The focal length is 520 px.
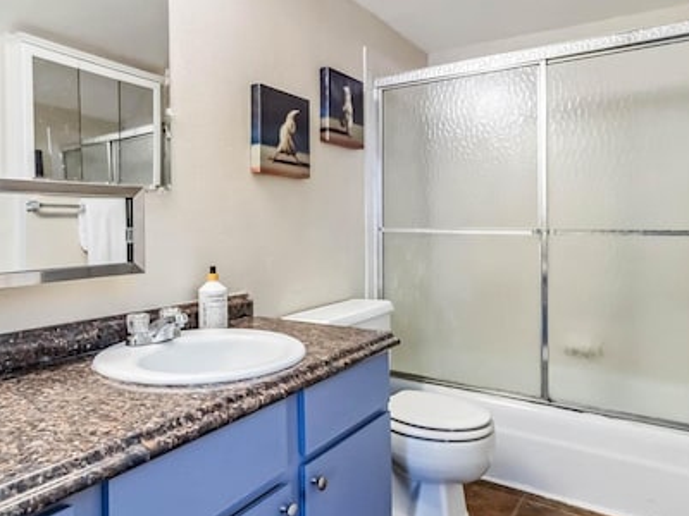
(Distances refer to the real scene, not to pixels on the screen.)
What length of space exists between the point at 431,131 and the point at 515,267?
768mm

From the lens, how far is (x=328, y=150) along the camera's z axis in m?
2.30

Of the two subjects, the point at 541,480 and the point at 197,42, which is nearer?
the point at 197,42

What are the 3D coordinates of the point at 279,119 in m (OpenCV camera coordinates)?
(-0.25, -0.52, 1.90)

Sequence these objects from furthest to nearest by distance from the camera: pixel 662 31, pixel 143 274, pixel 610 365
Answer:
pixel 610 365, pixel 662 31, pixel 143 274

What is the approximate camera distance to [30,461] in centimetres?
65

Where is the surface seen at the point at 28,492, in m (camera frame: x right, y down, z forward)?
(-0.38, 0.28, 0.61)

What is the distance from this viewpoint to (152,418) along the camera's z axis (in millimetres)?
803

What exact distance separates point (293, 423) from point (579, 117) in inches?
73.8

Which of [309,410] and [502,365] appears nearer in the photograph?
[309,410]

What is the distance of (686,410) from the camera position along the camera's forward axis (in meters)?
2.20

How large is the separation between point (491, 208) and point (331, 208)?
2.47 ft

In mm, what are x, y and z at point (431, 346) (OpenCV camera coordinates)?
(423, 435, 2666)

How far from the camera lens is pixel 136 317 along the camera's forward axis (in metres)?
1.29

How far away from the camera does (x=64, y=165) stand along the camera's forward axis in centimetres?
117

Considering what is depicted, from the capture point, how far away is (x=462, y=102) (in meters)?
2.48

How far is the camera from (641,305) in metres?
2.31

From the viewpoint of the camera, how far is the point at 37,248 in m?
1.12

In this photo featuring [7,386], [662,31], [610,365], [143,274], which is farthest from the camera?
[610,365]

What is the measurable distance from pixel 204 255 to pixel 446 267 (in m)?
1.37

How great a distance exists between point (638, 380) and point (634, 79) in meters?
1.25

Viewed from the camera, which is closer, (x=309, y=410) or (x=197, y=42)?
(x=309, y=410)

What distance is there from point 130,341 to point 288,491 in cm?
53
